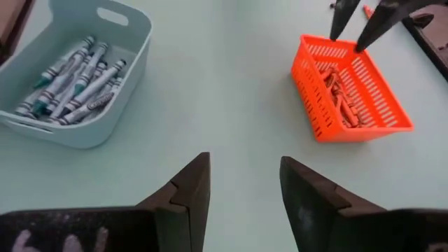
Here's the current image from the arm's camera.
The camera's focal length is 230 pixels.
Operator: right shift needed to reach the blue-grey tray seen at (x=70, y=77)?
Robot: No
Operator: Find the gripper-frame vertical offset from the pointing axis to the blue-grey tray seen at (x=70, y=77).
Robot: 0.9 in up
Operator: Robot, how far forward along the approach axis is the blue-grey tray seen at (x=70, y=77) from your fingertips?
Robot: 5.1 in
